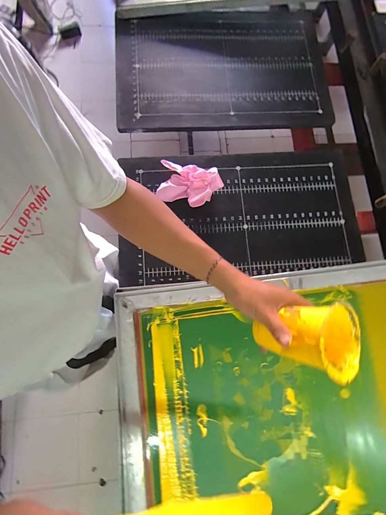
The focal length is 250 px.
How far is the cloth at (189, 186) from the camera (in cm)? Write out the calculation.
Edges: (156, 194), (223, 183)
Actual span: about 16.5 cm
Span in the image = sqrt((223 - 156)^2 + (194 - 183)^2) = 68 px
Distance from the camera = focal length * actual span / span in the image = 250 * 16.5 / 68 = 60.7 cm
